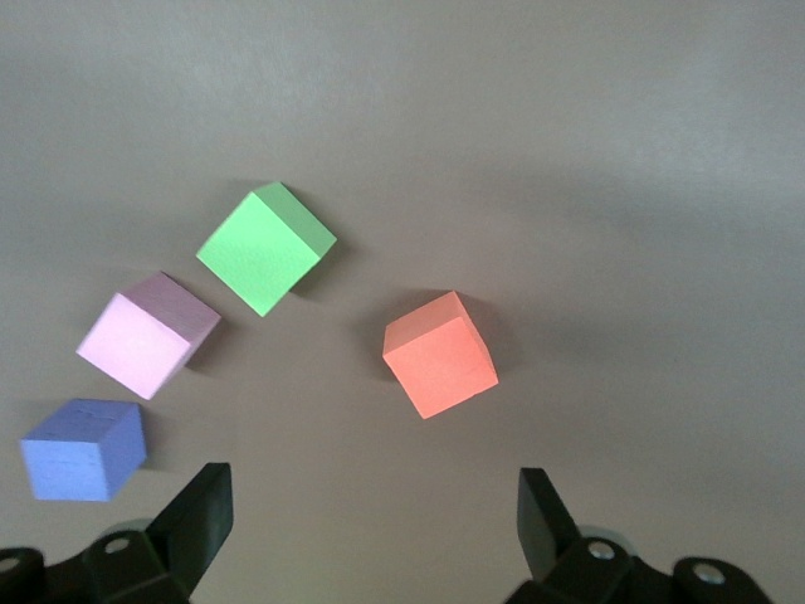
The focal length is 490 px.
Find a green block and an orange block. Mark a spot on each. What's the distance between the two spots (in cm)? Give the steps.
Green block: at (269, 242), depth ≈ 31.8 cm
Orange block: at (434, 349), depth ≈ 34.0 cm
Gap in the image plane ≈ 13.0 cm
Depth gap = 34.0 - 31.8 = 2.2 cm
Distance = √(gap in the image plane² + depth gap²) = √(13.0² + 2.2²) = 13.2 cm
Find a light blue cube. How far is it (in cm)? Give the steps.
Pixel: (82, 453)
Edge pixels: (83, 399), (83, 500)
Size in the image = 500 - 399 = 101 px
Real size ≈ 8.5 cm
Depth = focal length × real size / size in the image = 490 × 8.5 / 101 = 41.2 cm
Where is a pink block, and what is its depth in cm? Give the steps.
Pixel: (155, 324)
Edge pixels: (115, 378), (182, 286)
Size in the image = √((182 - 115)² + (378 - 286)²) = 114 px
Real size ≈ 8.3 cm
Depth = focal length × real size / size in the image = 490 × 8.3 / 114 = 35.7 cm
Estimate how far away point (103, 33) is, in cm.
33.0
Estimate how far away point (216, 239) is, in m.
0.318
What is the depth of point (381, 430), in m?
0.436
